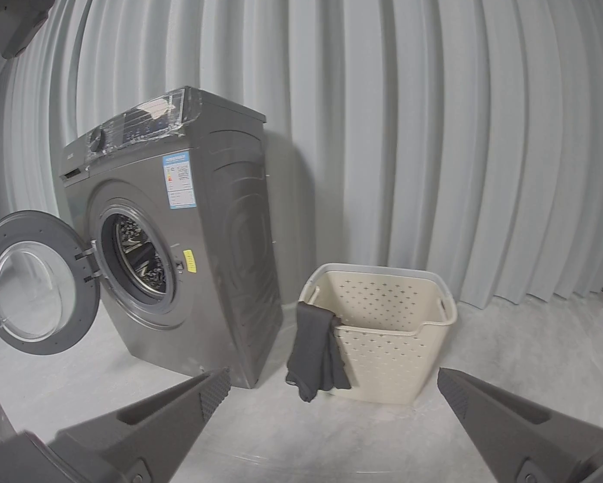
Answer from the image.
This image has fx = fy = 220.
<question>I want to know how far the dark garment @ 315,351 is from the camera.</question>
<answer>I'd estimate 49.4 cm.</answer>
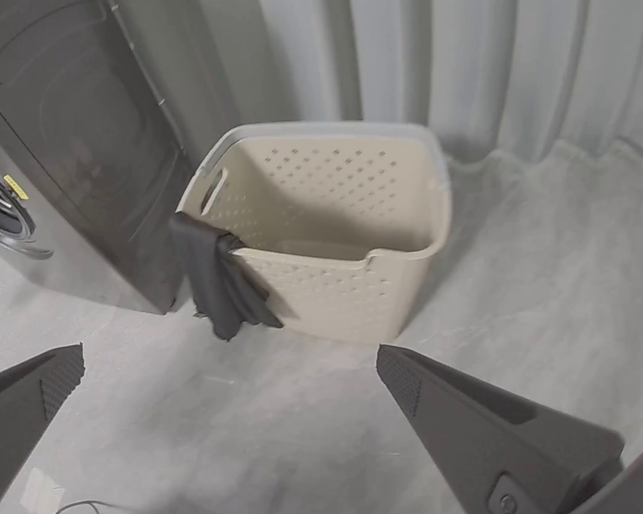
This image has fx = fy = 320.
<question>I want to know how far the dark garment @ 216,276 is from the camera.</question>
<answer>I'd estimate 46.4 cm.</answer>
